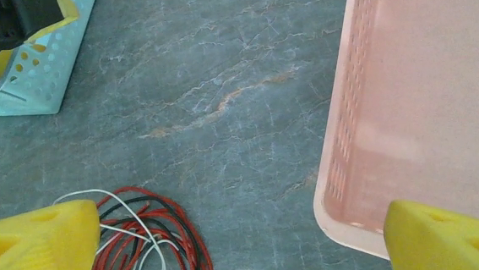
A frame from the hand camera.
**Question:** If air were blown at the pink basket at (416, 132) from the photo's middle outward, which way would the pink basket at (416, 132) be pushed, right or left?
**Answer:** Right.

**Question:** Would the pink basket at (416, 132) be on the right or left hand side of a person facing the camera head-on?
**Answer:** Left.

